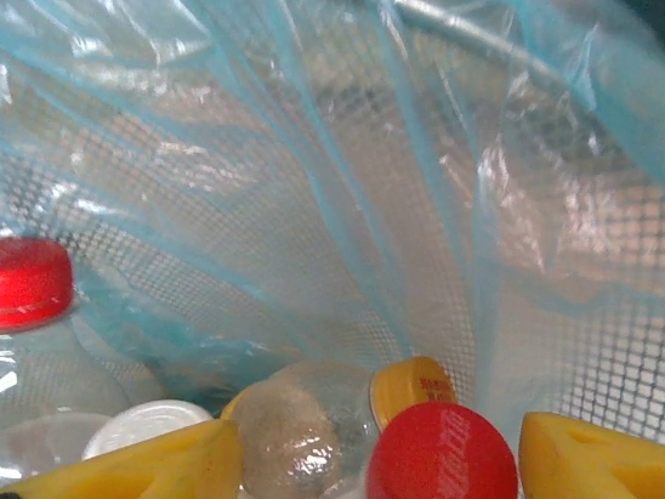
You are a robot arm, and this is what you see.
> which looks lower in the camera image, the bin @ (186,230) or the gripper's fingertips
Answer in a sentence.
In the camera image, the gripper's fingertips appear lower than the bin @ (186,230).
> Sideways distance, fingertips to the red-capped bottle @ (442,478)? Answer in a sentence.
The left/right gap between the gripper fingers and the red-capped bottle @ (442,478) measures 1 centimetre to the right.
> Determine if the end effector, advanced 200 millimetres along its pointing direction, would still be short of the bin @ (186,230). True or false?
false
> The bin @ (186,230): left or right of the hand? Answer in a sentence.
Compared with the jaws, the bin @ (186,230) is off to the left.
